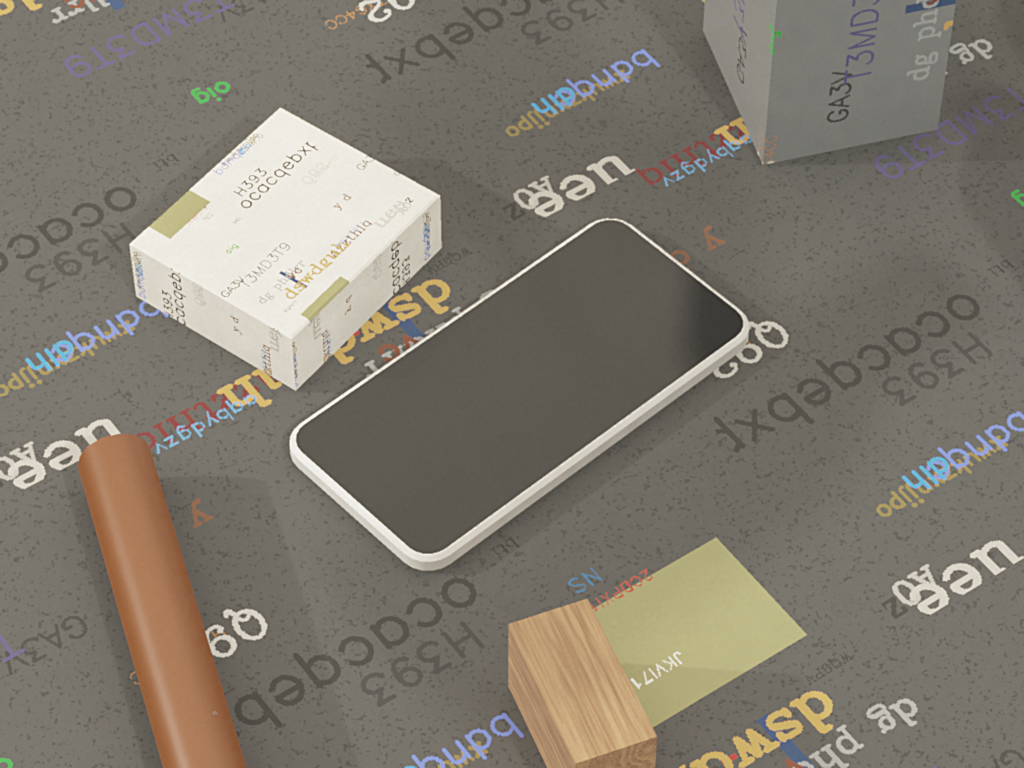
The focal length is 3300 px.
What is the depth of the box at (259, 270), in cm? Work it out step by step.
Actual span ≈ 8.8 cm
Endpoints: (198, 331), (373, 160)
Apparent span = √((373 − 198)² + (331 − 160)²) = 245 px
Depth = focal length × actual span ÷ apparent span = 3300 × 8.8 ÷ 245 = 118.5 cm
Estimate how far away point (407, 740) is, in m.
1.06
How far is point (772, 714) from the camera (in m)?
1.06
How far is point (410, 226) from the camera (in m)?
1.16
